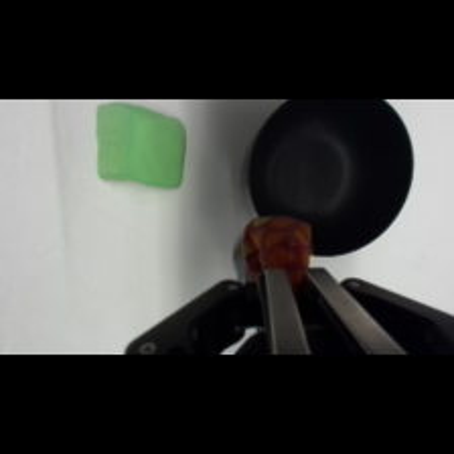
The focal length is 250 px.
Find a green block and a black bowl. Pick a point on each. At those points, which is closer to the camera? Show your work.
Green block: at (146, 146), depth ≈ 25.8 cm
Black bowl: at (343, 167), depth ≈ 31.0 cm
Compare the depths: 25.8 < 31.0
Closer to the camera: green block
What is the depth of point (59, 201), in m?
0.301
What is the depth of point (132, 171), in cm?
25.8
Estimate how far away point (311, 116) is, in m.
0.287
